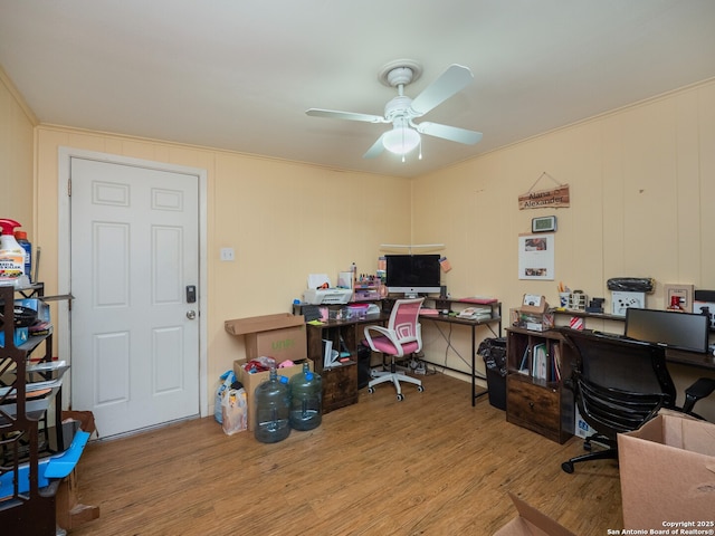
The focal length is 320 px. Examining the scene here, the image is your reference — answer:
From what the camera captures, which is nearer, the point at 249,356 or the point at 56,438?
the point at 56,438

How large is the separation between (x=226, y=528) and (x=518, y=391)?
2210 mm

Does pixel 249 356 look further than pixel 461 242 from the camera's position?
No

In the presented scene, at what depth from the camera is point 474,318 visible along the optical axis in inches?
121

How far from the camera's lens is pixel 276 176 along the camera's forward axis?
3252mm

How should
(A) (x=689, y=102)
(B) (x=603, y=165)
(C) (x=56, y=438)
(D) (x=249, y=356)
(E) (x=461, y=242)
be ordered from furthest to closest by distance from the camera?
(E) (x=461, y=242) → (D) (x=249, y=356) → (B) (x=603, y=165) → (A) (x=689, y=102) → (C) (x=56, y=438)

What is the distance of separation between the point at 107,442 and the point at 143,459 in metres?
0.48

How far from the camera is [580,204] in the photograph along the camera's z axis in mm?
2602

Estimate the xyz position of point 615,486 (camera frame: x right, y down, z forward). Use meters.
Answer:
(1.52, 1.29, 1.88)

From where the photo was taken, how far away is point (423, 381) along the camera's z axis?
11.8 feet

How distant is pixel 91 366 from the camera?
2473 millimetres

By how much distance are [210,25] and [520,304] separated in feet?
10.0

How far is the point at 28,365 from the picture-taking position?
1.48 metres

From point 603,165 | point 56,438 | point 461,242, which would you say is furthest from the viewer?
point 461,242

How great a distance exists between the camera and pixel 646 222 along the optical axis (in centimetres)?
227

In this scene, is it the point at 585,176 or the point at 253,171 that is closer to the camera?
the point at 585,176

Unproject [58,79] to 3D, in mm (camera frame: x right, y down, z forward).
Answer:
(-1710, -1077, 1832)

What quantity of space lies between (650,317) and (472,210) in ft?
5.85

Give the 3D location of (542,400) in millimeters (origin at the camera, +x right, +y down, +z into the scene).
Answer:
(1400, 1002, 2424)

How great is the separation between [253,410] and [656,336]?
2893 mm

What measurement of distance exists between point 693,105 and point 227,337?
3874 millimetres

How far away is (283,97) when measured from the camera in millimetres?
2082

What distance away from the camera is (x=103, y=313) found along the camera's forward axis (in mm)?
2520
